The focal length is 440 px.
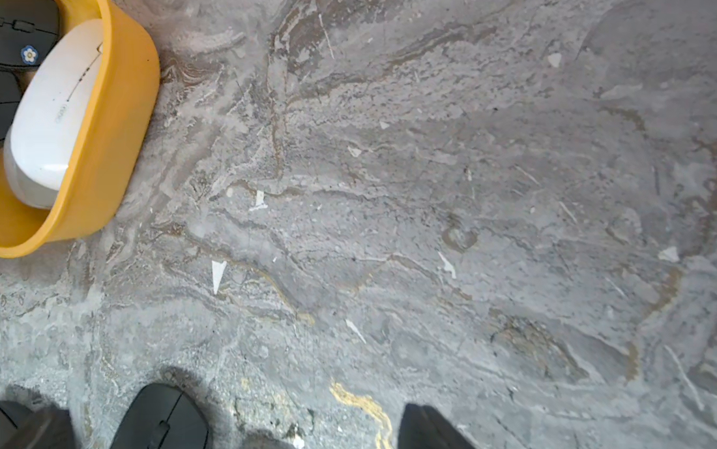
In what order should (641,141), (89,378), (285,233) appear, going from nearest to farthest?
(641,141), (285,233), (89,378)

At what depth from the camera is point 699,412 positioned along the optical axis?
21.8cm

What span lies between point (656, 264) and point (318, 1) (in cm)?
19.2

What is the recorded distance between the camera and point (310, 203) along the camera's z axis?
0.800 ft

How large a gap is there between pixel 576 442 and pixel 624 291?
6.2cm

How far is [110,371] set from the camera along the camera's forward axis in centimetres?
26.9

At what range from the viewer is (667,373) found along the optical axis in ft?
0.718

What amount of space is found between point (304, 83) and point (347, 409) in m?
0.164

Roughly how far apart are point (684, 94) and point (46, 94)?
0.302m

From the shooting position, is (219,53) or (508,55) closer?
(508,55)

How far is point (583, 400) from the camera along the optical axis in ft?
0.734

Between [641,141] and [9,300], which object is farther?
[9,300]

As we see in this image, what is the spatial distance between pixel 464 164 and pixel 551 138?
3.7 centimetres

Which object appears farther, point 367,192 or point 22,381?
point 22,381

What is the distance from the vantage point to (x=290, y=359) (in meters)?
0.246

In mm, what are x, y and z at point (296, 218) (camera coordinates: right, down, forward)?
(-37, -3, 246)

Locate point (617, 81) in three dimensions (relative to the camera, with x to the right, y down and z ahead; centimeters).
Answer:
(10.6, -5.9, 22.0)

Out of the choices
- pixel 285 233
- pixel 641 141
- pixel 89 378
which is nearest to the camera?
pixel 641 141

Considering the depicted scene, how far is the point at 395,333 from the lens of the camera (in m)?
0.237

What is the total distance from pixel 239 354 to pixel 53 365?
0.150m

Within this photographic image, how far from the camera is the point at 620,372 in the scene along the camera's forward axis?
8.72 inches

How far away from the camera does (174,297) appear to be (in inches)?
10.25

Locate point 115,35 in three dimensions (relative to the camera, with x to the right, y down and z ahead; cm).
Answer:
(-12.7, -9.3, 20.0)
